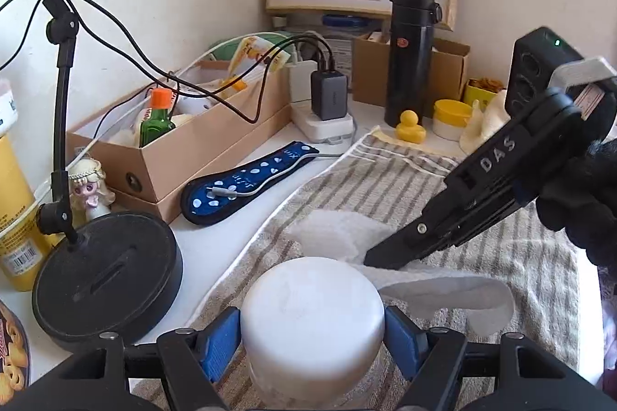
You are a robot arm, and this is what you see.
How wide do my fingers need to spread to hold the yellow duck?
1.7 in

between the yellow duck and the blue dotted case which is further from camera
the yellow duck

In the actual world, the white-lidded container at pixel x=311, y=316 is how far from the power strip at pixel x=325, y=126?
14.9 in

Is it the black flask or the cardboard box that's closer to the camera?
the cardboard box

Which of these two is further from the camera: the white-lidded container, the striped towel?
the striped towel

